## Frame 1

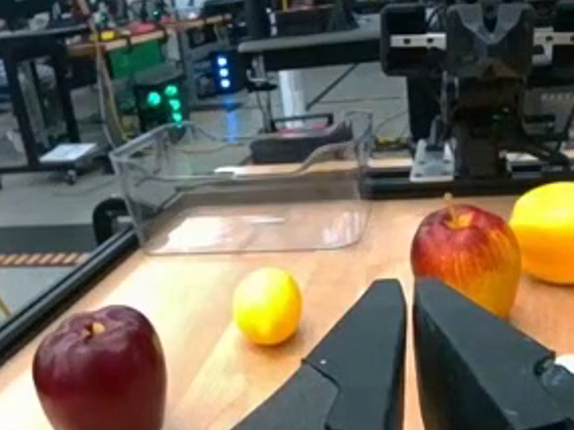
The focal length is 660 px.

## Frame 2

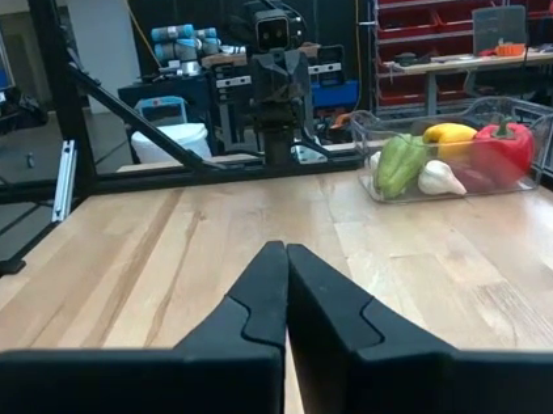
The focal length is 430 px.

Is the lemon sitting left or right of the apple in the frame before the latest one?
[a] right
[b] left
a
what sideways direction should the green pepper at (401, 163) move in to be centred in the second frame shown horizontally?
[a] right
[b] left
b
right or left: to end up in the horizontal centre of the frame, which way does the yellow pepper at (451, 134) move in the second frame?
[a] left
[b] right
a
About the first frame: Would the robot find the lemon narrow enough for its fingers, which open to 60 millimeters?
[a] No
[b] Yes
b
